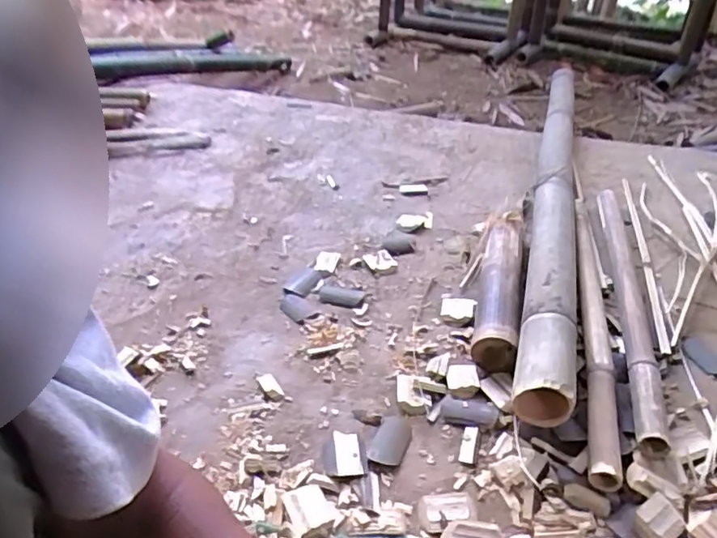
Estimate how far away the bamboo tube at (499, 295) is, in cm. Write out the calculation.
Endpoints: (508, 218), (490, 373)
Actual span ≈ 24.2 cm
Span in pixels = √((508 − 490)² + (373 − 218)²) = 156 px
Focal length ≈ 580 px
Distance from the camera = focal length × actual span / span in pixels = 580 × 24.2 / 156 = 90.0 cm
